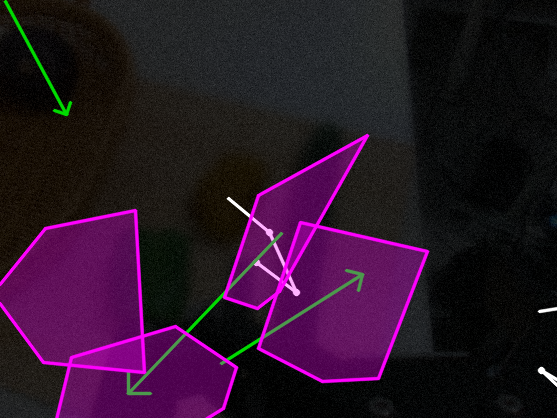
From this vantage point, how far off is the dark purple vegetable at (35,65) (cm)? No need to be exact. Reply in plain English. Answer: The dark purple vegetable at (35,65) sits about 53 cm away.
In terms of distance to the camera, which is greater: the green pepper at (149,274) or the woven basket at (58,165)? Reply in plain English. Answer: The woven basket is further away.
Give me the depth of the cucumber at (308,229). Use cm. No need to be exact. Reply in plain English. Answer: Close to 48 cm.
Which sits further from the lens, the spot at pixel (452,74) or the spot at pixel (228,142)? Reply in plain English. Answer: The spot at pixel (452,74) is deeper.
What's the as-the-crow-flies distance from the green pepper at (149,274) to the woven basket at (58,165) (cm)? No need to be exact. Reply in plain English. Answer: 20 cm
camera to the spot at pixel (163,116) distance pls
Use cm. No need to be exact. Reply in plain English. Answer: Depth: 60 cm.
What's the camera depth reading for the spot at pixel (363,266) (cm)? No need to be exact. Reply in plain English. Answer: I'd say 50 cm.
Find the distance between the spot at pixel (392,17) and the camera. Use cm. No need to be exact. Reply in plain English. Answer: The depth is 75 cm.
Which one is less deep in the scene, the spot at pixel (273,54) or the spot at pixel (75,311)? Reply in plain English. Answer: The spot at pixel (75,311) is closer.
